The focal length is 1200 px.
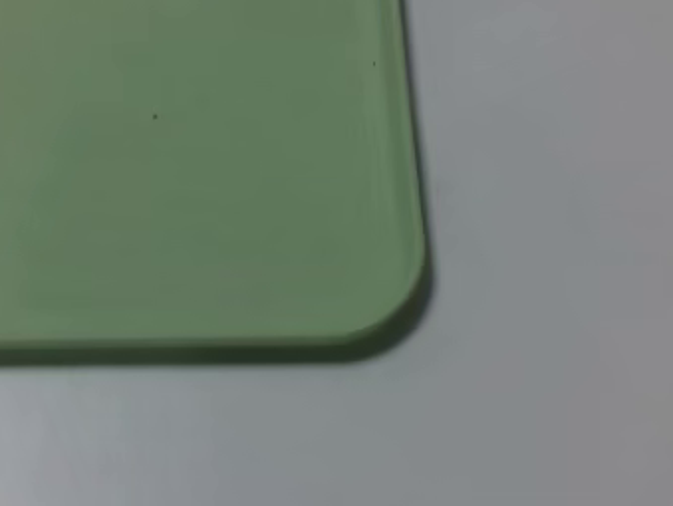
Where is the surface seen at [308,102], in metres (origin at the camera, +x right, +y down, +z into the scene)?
(-0.009, -0.050, 0.399)

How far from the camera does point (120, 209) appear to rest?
37.4 cm

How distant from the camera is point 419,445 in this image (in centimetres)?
35.1

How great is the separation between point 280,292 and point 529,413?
0.081m

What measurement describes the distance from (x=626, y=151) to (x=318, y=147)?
0.101m

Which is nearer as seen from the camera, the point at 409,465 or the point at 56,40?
the point at 409,465

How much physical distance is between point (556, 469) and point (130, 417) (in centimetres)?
12.3

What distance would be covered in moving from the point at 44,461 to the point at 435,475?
0.111m

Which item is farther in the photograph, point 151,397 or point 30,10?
point 30,10

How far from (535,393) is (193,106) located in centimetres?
14.2

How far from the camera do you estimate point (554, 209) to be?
0.392 meters

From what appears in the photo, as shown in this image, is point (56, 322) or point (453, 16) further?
point (453, 16)

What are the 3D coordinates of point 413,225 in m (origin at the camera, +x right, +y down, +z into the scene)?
(0.024, -0.009, 0.379)

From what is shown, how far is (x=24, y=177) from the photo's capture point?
375 mm

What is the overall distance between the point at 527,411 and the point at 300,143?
110 mm

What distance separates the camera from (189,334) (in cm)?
35.6

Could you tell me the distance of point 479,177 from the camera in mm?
395

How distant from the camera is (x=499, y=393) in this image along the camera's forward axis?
0.361m

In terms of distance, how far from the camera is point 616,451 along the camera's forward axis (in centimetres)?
35.8

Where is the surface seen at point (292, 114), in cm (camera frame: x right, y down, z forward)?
(-1.4, -4.6, 39.6)

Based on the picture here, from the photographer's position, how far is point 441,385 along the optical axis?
0.360m
